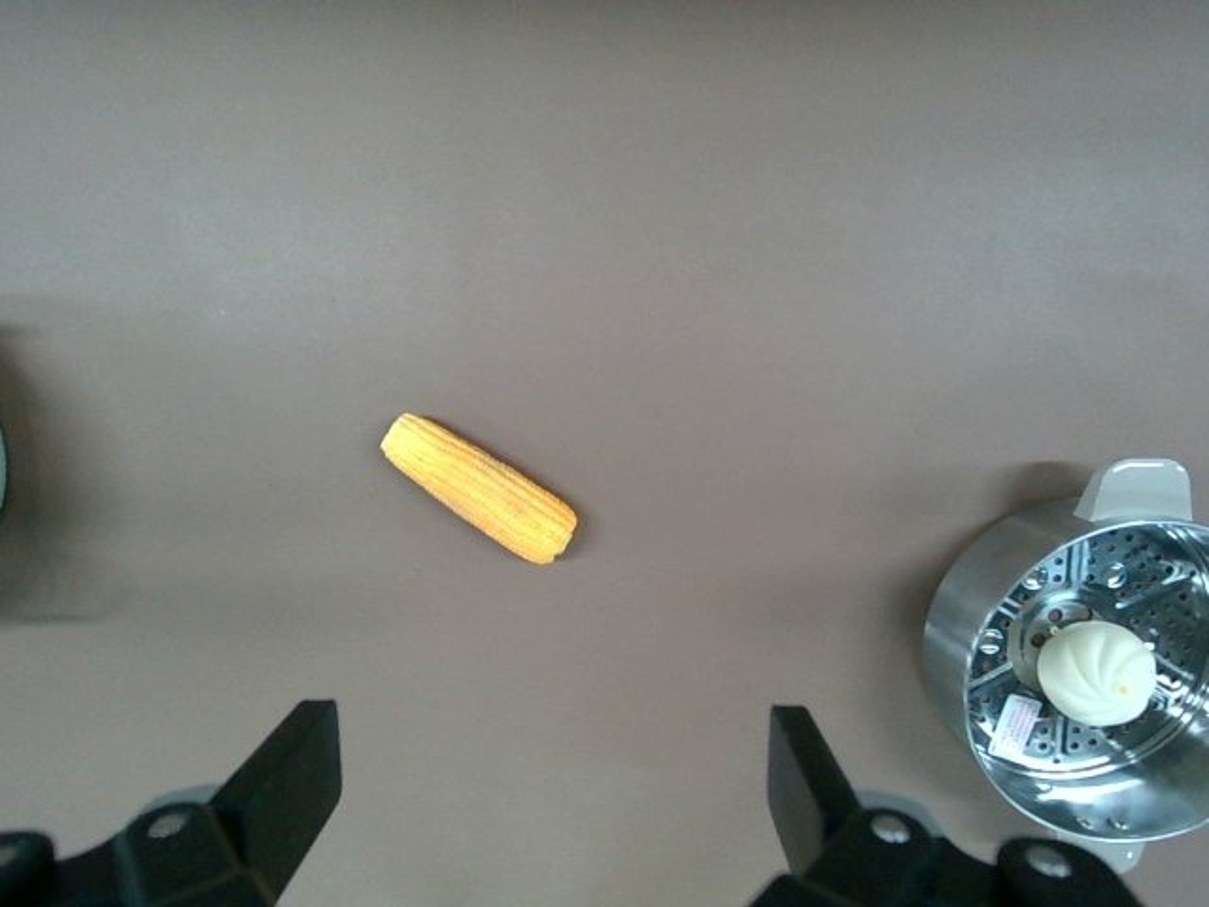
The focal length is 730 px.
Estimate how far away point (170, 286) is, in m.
0.55
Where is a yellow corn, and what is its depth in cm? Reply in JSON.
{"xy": [456, 471], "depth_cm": 52.8}
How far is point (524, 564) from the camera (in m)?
0.58
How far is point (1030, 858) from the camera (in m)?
0.10
